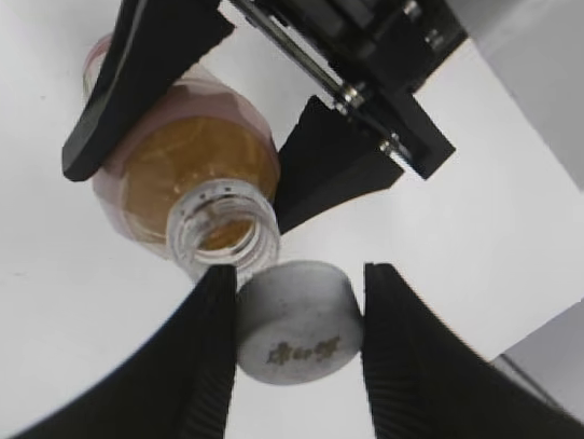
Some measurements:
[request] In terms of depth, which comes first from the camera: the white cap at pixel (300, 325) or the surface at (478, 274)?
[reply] The white cap at pixel (300, 325) is closer.
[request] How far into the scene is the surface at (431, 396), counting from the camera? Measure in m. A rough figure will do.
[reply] I'd say 0.07 m.
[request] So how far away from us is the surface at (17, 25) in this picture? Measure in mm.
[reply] Estimated at 277 mm.
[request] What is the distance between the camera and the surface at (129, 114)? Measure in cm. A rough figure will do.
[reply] That's 15 cm.
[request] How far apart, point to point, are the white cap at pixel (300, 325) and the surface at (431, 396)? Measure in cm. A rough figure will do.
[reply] That's roughly 4 cm.
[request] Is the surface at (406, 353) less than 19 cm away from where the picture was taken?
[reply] yes
